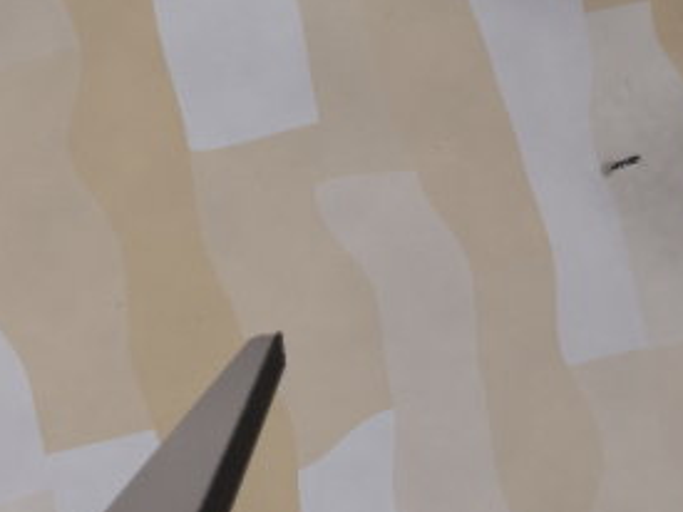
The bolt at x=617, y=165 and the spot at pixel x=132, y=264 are 23 centimeters apart.
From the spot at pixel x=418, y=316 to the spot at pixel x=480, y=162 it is 8 centimeters.
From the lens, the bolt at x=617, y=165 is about 31 centimeters away.
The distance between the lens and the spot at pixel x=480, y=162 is 32 centimeters.
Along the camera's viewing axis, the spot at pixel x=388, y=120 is 32 centimeters out.
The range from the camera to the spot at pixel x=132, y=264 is 33 centimeters.
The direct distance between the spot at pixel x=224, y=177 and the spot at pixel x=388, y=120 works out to 8 centimeters.
